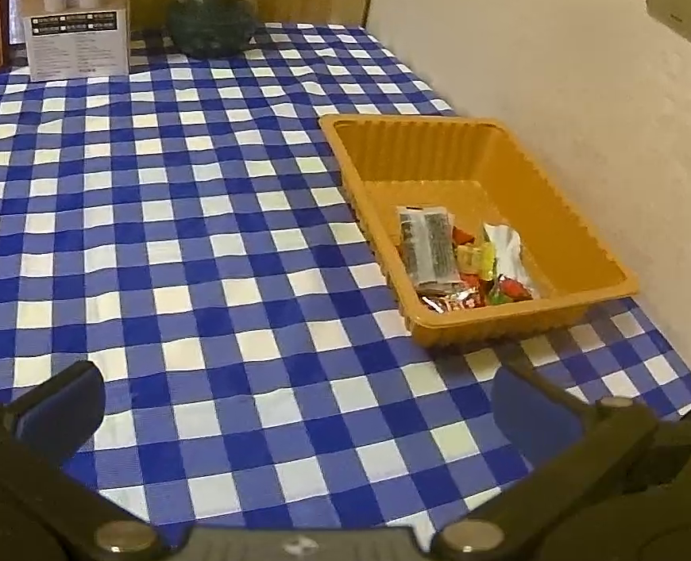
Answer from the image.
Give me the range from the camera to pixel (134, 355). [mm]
about 409mm
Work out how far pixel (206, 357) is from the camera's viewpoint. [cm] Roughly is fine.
about 42cm
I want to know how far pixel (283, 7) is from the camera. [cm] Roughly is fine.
about 88cm
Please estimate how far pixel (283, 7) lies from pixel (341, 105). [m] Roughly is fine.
about 0.28m
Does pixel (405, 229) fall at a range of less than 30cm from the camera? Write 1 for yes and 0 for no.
0
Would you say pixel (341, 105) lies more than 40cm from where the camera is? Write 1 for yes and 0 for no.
1
